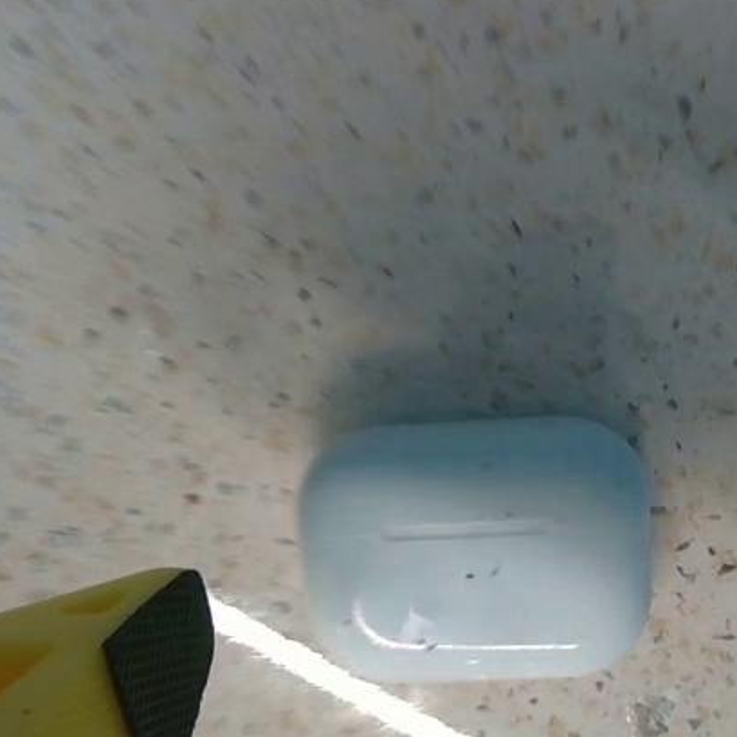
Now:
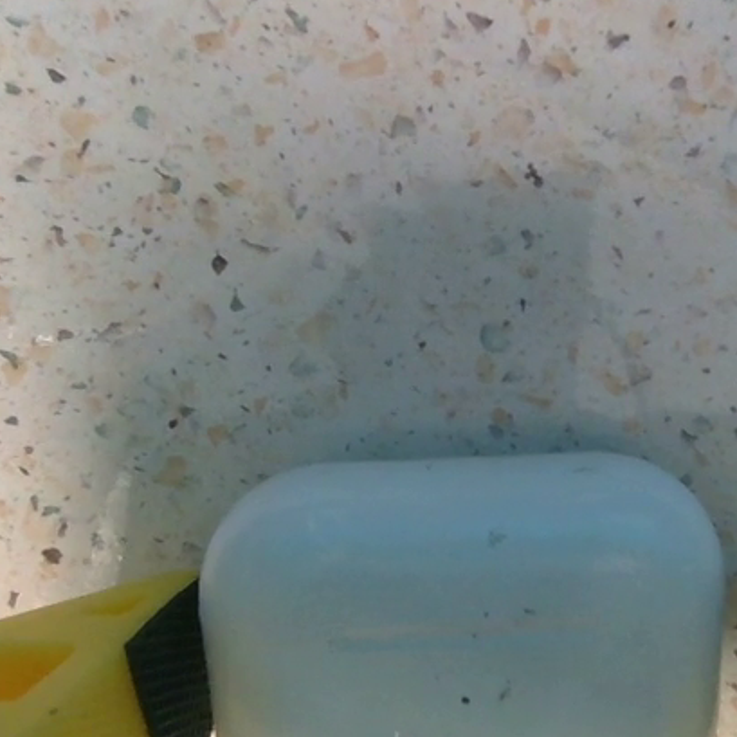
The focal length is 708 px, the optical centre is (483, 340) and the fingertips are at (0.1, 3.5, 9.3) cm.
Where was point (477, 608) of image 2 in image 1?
[475, 513]
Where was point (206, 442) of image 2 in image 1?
[295, 417]
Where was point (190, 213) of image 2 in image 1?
[284, 261]
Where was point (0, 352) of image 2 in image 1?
[160, 358]
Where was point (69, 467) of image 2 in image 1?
[205, 437]
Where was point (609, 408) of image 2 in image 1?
[575, 388]
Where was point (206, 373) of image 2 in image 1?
[295, 370]
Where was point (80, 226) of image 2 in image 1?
[212, 272]
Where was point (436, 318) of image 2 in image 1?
[450, 326]
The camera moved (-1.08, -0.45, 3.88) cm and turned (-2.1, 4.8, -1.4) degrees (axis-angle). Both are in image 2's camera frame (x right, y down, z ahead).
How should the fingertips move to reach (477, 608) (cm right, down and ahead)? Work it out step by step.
Match in image 1: (475, 513)
Lens distortion: small
Corrected for the turn = (475, 513) rotated by (2.1, -4.8, 1.4) degrees = (412, 485)
Shift in y = 485 - 608 = -123 px
Pixels from centre = 485 - 340 = 145 px
Depth = (focal length * move down - pixels from centre * move ahead) / shift = (708 * (-0.45) - 145 * 3.88) / (-123) = (-318.6 - 562.6) / (-123) = -881.2 / (-123) = 7.2 cm
Right of the camera = (x - centre x) * depth / focal length = (477 - 483) * 7.2 / 708 = -0.1 cm
Down from the camera = (y - centre y) * depth / focal length = (608 - 340) * 7.2 / 708 = 2.7 cm
Offset = (right, down, depth) - fingertips = (-0.1, 2.7, 7.2) - (0.1, 3.5, 9.3) = (-0.2, -0.8, -2.1) cm
Between the fingers? maybe
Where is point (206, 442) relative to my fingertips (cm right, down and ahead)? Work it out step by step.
Match in image 1: (295, 417)
Lens distortion: small
Corrected for the turn = (295, 417) rotated by (2.1, -4.8, 1.4) degrees = (229, 387)
Shift in y = 387 - 442 = -55 px
Pixels from centre = 387 - 340 = 47 px
Depth = (focal length * move down - pixels from centre * move ahead) / shift = (708 * (-0.45) - 47 * 3.88) / (-55) = (-318.6 - 182.36) / (-55) = -500.96 / (-55) = 9.1 cm
Right of the camera = (x - centre x) * depth / focal length = (206 - 483) * 9.1 / 708 = -3.6 cm
Down from the camera = (y - centre y) * depth / focal length = (442 - 340) * 9.1 / 708 = 1.3 cm
Offset = (right, down, depth) - fingertips = (-3.6, 1.3, 9.1) - (0.1, 3.5, 9.3) = (-3.7, -2.2, -0.2) cm
Between the fingers? no
